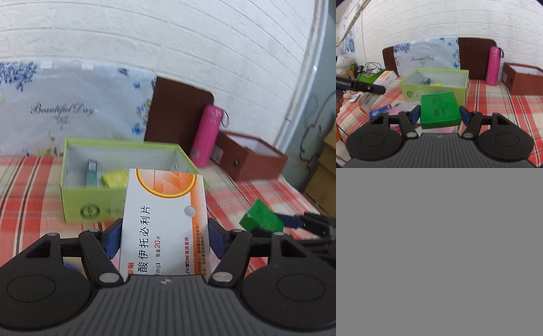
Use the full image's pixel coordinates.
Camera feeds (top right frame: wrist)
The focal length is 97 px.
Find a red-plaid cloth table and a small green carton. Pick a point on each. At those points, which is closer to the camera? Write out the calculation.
Red-plaid cloth table: pixel (497, 103), depth ≈ 32.8 cm
Small green carton: pixel (439, 109), depth ≈ 12.5 cm
Comparison: 12.5 < 32.8
Closer: small green carton
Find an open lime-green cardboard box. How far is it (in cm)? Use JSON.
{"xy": [434, 90], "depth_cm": 34.6}
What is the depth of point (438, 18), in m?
0.478
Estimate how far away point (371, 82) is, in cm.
65.2
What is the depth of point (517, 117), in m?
0.241
